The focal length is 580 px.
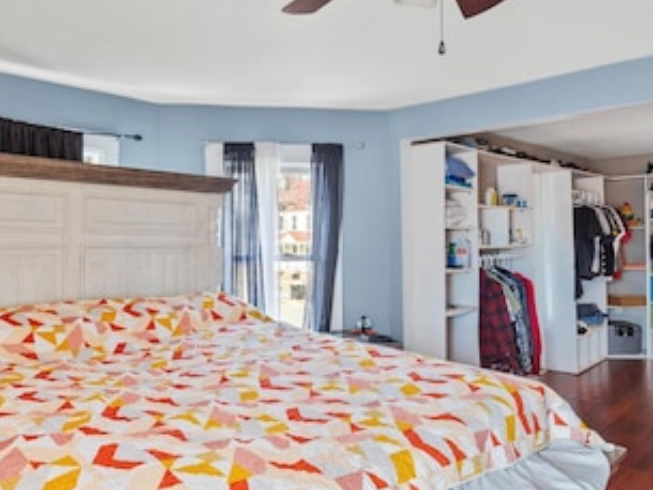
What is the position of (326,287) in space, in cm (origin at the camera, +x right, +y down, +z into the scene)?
(-3, 31, 429)

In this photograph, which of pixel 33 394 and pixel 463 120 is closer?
pixel 33 394

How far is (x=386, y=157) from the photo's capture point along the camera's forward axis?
4564mm

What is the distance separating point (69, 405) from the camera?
165cm

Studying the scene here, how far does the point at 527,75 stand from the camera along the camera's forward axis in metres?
3.64

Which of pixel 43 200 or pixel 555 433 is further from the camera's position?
pixel 43 200

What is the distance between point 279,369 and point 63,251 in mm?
1452

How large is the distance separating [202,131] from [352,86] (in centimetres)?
111

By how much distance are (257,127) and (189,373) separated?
249 cm

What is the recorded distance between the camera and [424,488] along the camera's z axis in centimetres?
150

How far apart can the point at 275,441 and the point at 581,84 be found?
3.01 metres

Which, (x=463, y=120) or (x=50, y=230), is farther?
(x=463, y=120)

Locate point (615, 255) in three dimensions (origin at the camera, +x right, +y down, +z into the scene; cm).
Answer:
(277, 10, 614)

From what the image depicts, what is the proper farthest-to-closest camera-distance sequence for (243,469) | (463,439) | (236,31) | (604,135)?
(604,135) > (236,31) > (463,439) > (243,469)

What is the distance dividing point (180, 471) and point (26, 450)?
0.39 metres

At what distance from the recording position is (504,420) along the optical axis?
183 centimetres

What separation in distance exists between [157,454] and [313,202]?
10.3ft

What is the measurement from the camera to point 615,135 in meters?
5.40

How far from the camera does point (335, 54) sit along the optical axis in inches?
122

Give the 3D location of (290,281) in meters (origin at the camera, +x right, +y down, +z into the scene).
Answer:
(-0.31, 0.27, 4.37)

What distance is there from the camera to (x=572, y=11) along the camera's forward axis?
8.64ft

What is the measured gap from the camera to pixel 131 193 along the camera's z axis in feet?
10.6

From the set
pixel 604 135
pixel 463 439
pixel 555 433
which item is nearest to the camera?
pixel 463 439
